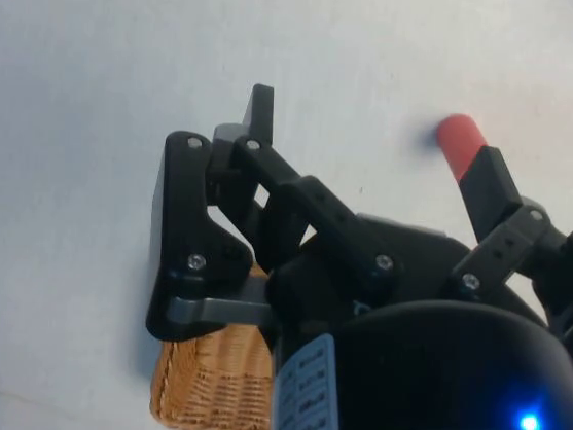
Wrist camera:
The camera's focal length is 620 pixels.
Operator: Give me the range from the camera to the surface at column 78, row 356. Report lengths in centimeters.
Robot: roughly 59.6 centimeters
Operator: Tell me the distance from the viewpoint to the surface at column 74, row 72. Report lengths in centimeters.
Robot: roughly 41.8 centimeters
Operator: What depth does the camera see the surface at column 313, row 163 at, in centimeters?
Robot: roughly 46.7 centimeters
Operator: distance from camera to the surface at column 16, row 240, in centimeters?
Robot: roughly 50.4 centimeters
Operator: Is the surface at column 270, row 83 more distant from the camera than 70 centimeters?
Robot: no
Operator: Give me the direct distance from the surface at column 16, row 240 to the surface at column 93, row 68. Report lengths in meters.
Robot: roughly 0.171 meters
